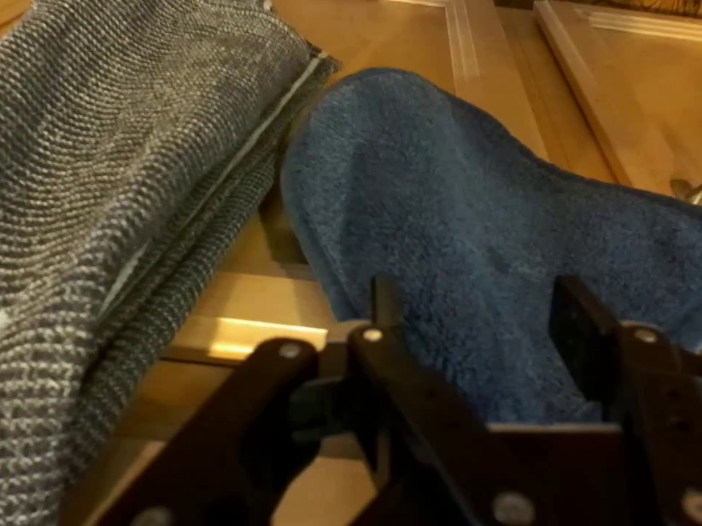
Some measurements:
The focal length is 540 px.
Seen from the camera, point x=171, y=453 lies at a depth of 8.8 centimeters.
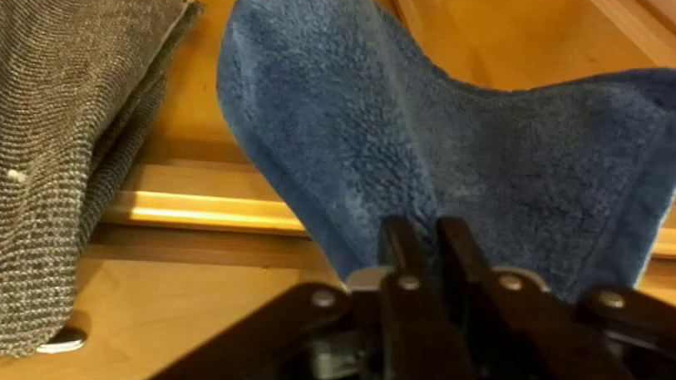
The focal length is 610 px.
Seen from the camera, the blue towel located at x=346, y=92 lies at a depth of 19.9 centimeters.
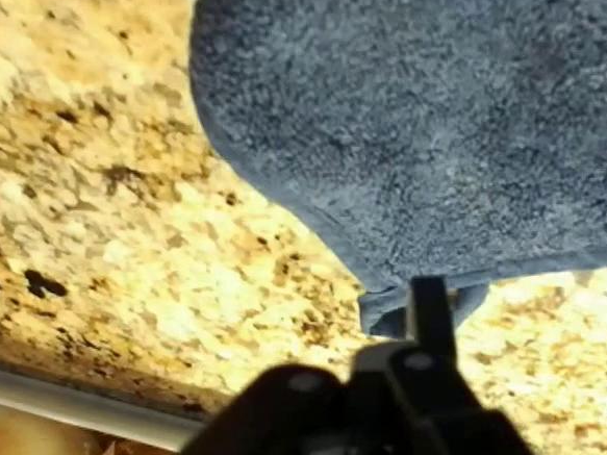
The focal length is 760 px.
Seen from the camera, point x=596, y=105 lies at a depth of 19.7 centimeters.
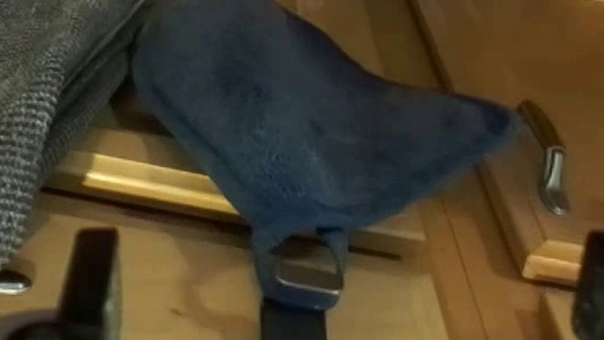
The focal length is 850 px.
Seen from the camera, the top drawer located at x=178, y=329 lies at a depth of 31.0 centimeters.
